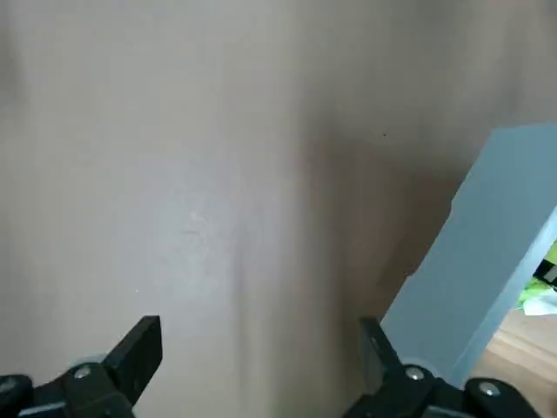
**Question:** Need depth of the point at (17, 135) from the camera.
**Answer:** 54.2 centimeters.

**Question:** Given 130 centimeters, is the point at (41, 356) nearer the camera than that?
**Answer:** Yes.

**Question:** How far away does the point at (300, 205) sit from the point where this was shot?
**Answer:** 58.2 centimeters.

